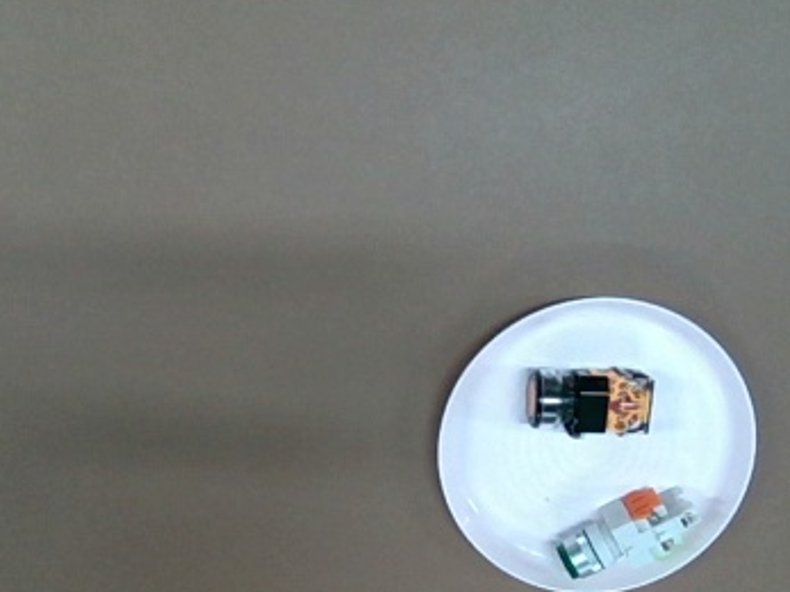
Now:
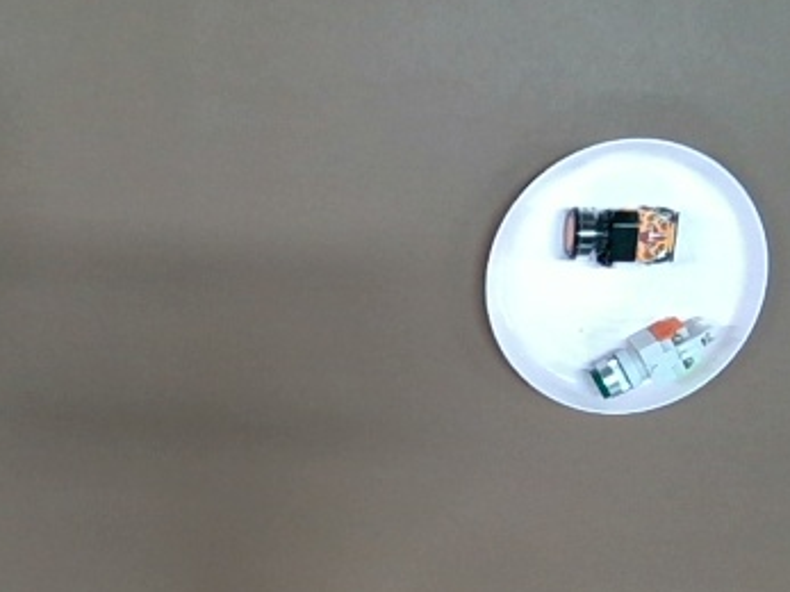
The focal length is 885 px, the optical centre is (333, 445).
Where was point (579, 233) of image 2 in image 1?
[542, 400]
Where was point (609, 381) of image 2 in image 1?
[577, 560]
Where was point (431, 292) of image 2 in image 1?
[378, 456]
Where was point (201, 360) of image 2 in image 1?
[124, 524]
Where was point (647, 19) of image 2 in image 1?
[616, 166]
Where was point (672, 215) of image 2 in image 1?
[647, 382]
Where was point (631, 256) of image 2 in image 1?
[601, 426]
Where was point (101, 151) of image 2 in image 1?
[9, 299]
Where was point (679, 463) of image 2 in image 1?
out of view
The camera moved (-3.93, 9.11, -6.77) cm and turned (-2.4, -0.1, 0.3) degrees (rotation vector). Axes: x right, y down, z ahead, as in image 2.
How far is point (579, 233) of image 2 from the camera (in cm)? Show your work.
Same point in image 1: (542, 400)
Lens distortion: small
With the camera's turn undone = (542, 400) rotated by (2.4, 0.1, -0.3) degrees = (544, 362)
Parallax in y = 362 - 233 = 129 px
Pixels from centre = 362 - 445 = -83 px
Depth = (focal length * move down - pixels from centre * move ahead) / parallax = (885 * 9.11 - (-83) * (-6.77)) / 129 = (8062.35 - 561.91) / 129 = 7500.44 / 129 = 58.1 cm
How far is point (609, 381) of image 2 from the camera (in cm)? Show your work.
Same point in image 1: (577, 560)
Lens distortion: small
With the camera's turn undone = (577, 560) rotated by (2.4, 0.1, -0.3) degrees = (578, 521)
Parallax in y = 521 - 381 = 140 px
Pixels from centre = 521 - 445 = 76 px
Depth = (focal length * move down - pixels from centre * move ahead) / parallax = (885 * 9.11 - 76 * (-6.77)) / 140 = (8062.35 - (-514.52)) / 140 = 8576.87 / 140 = 61.3 cm
